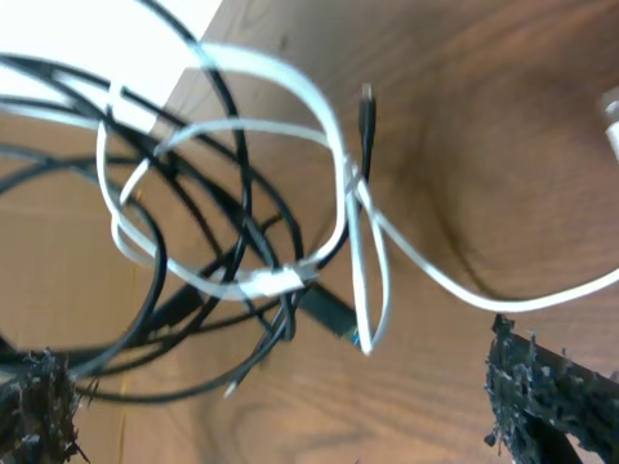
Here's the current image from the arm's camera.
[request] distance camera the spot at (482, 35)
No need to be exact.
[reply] About 22 centimeters
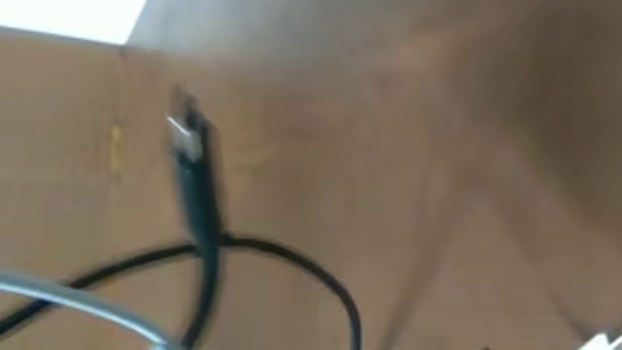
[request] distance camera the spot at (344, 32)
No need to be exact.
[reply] About 37 centimeters
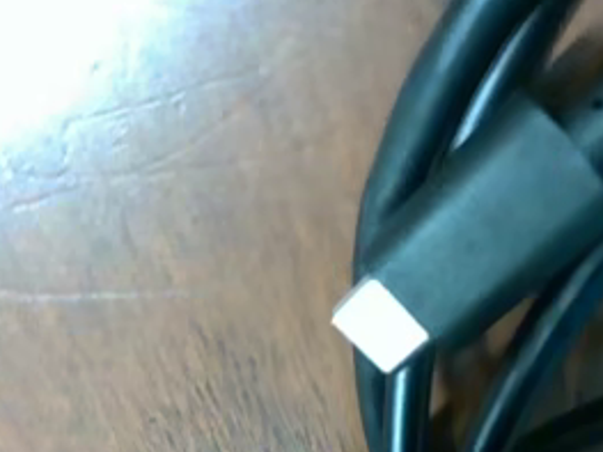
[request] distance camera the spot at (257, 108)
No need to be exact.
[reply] About 7 centimeters
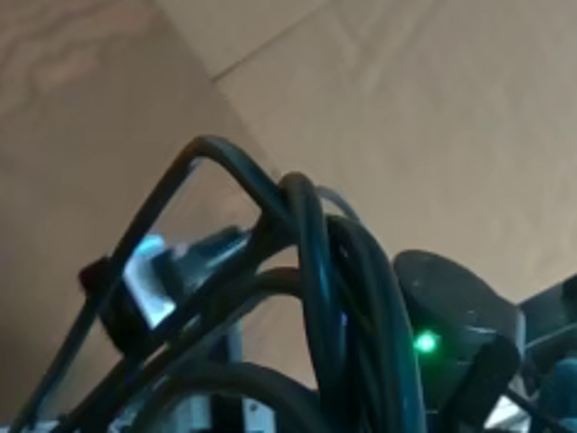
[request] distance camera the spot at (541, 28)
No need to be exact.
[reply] About 80 centimeters
